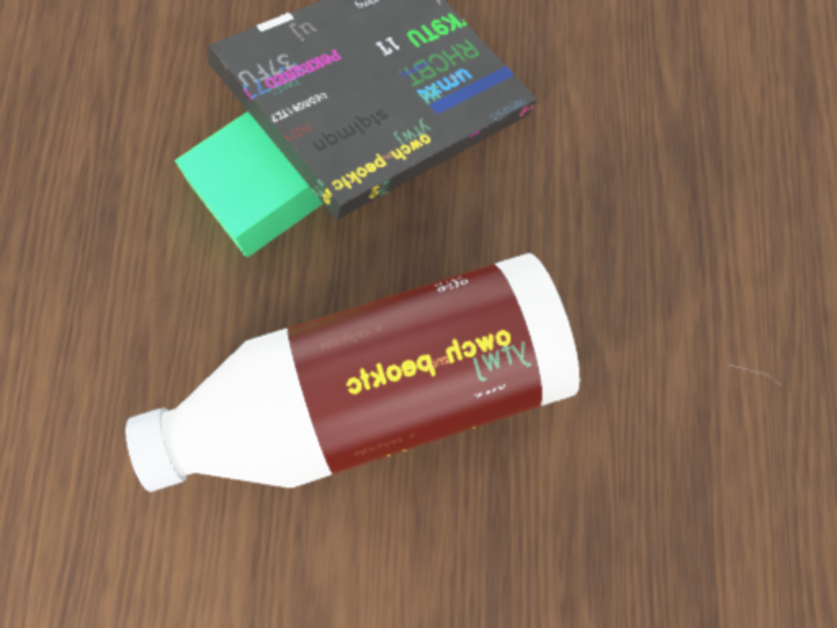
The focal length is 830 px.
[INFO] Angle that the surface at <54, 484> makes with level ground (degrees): 0 degrees
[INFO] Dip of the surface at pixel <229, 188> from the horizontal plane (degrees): 0 degrees
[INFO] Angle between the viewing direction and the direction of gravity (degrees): 16 degrees
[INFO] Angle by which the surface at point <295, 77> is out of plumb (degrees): 73 degrees
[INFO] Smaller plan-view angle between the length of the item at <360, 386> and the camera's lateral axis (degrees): 18 degrees
